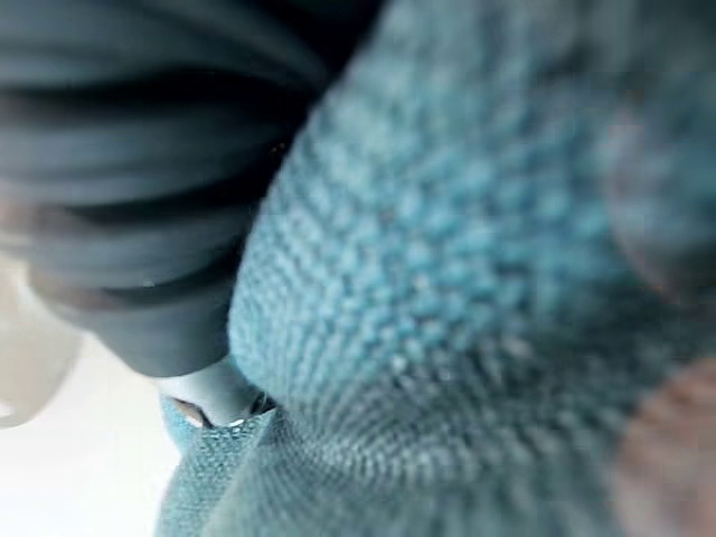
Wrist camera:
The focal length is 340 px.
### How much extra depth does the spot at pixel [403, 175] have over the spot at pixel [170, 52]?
21 mm

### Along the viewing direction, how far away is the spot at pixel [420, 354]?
65 mm

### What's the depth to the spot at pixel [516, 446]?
56 mm

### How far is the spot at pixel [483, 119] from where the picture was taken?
60 mm

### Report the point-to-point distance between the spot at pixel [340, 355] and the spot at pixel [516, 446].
37 mm

